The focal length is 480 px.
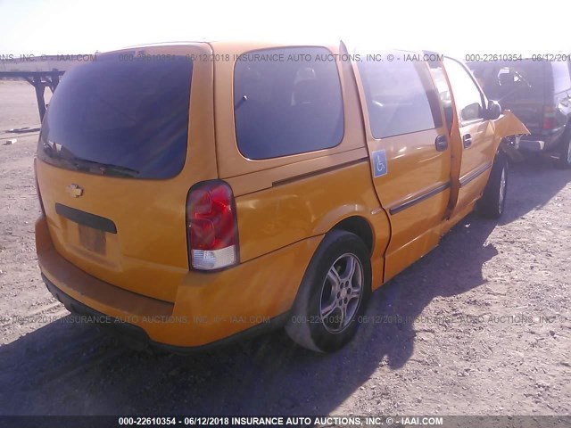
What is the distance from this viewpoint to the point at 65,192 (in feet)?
8.59

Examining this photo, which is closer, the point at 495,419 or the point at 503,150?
the point at 495,419

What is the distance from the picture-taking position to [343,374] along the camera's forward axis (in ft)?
9.29

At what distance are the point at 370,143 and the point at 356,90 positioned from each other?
0.33 metres

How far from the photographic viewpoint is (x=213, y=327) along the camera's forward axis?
224cm

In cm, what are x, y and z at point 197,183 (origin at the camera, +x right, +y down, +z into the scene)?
(-39, -14, 211)

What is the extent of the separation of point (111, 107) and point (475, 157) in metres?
3.27

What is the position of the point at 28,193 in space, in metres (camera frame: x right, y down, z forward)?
(-3.61, -0.28, 6.70)

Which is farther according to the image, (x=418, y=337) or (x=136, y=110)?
(x=418, y=337)

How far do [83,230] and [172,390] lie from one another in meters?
1.02

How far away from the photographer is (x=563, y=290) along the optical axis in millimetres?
3830

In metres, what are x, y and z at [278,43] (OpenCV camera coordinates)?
(-0.04, -0.94, 2.61)

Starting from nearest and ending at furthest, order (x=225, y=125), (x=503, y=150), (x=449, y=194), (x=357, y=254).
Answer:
(x=225, y=125), (x=357, y=254), (x=449, y=194), (x=503, y=150)

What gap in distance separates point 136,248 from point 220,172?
23.2 inches

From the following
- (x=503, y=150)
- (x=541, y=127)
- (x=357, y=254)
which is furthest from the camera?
(x=541, y=127)

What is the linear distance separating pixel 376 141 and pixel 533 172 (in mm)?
6108

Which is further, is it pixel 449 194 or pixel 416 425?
pixel 449 194

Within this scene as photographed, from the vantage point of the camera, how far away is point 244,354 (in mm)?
3018

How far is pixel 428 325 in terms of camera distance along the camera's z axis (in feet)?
11.0

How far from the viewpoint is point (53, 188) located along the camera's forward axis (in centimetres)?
274

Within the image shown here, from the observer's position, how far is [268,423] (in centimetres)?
245

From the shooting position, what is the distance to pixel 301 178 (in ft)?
8.06

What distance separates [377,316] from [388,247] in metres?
0.55
